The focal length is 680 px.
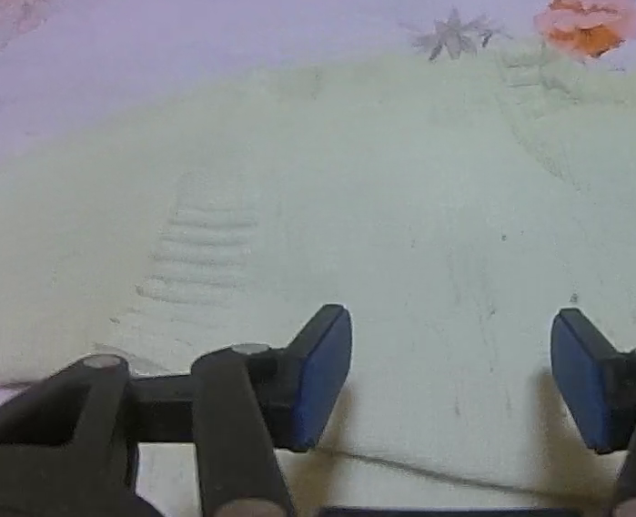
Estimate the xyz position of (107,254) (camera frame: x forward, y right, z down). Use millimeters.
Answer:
(270, -87, 0)

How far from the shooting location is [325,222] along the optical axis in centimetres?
24.9

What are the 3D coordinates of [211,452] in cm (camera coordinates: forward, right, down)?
(7.5, -1.3, 2.2)

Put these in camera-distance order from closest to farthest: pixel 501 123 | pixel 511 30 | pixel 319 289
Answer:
pixel 319 289, pixel 501 123, pixel 511 30

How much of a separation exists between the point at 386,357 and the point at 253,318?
49 mm

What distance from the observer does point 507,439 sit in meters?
0.17

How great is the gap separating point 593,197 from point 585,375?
137mm

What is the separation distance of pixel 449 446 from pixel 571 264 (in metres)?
0.07

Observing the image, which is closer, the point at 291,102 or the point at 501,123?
the point at 501,123

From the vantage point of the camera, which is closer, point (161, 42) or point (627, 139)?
point (627, 139)

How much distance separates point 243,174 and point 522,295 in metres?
0.13

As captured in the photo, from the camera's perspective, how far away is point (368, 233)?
0.791 feet

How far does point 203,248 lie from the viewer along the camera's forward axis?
0.26m

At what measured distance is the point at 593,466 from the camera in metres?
0.16

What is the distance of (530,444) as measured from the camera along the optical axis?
0.563 feet

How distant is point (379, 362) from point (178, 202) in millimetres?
119

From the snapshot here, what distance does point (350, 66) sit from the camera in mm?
310

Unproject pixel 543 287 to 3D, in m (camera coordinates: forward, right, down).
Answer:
(0.206, 0.070, 0.010)

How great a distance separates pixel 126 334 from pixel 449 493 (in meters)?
0.12

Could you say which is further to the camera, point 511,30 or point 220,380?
point 511,30

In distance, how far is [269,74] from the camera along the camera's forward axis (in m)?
0.32

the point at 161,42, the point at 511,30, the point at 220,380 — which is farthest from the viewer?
the point at 161,42

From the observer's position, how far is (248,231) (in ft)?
0.84
